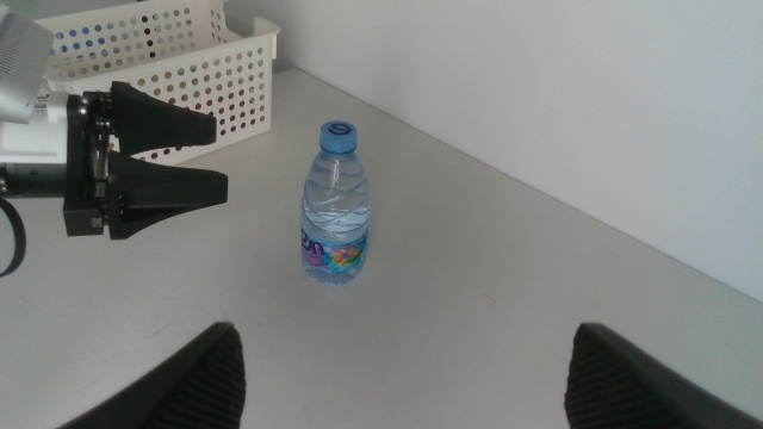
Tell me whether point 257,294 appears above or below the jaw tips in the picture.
Point 257,294 appears above the jaw tips in the picture.

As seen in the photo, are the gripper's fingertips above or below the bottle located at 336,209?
In the photo, the gripper's fingertips are below the bottle located at 336,209.

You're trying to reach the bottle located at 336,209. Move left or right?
Left, as far as I can tell.

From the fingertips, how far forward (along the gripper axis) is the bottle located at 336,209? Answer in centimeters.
The bottle located at 336,209 is 33.5 centimeters ahead.

